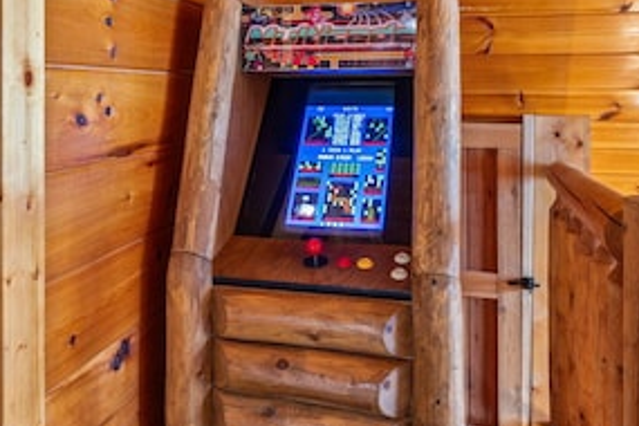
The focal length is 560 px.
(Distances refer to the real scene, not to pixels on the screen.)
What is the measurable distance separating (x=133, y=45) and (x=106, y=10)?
0.42ft

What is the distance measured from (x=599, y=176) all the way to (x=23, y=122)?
2408 millimetres

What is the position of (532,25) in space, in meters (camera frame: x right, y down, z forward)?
(0.76, -0.68, 1.90)

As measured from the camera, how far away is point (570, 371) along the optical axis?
1933 millimetres

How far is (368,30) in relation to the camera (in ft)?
4.21

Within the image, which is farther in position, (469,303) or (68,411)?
(469,303)

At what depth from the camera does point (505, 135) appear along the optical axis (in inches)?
88.8

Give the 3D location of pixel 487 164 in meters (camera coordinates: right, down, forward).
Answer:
(0.70, -0.22, 2.32)

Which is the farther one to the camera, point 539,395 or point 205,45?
point 539,395

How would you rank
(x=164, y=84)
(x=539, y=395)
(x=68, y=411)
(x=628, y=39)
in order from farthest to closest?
1. (x=539, y=395)
2. (x=628, y=39)
3. (x=164, y=84)
4. (x=68, y=411)

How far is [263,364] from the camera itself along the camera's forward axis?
1307 mm

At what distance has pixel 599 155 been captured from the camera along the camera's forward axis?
96.2 inches

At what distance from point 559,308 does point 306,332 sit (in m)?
1.20

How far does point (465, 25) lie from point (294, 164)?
3.17 feet

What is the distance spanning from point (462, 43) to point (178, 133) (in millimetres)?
1145

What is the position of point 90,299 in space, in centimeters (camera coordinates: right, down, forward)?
(-46, 16, 116)

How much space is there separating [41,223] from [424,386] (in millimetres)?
810

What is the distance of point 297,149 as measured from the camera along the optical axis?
1.45 metres

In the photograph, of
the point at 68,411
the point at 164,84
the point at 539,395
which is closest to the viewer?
the point at 68,411

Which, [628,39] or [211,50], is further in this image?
[628,39]

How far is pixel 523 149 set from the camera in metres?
2.24

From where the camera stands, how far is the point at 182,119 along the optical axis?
57.6 inches

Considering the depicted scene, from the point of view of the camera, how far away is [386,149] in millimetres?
1368
